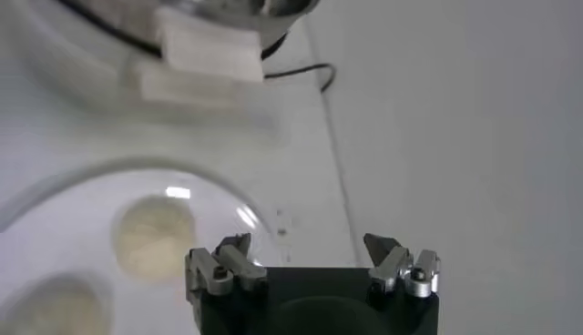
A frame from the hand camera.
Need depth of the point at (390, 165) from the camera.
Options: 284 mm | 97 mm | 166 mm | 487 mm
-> 487 mm
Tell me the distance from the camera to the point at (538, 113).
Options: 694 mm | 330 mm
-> 330 mm
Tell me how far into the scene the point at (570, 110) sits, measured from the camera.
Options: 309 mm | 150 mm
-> 309 mm
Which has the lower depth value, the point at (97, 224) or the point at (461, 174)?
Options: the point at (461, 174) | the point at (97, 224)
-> the point at (97, 224)
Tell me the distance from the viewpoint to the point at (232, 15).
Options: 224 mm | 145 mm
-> 224 mm
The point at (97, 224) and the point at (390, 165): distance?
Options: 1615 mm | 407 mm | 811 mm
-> 407 mm
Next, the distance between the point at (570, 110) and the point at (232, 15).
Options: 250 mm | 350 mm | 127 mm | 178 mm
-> 350 mm
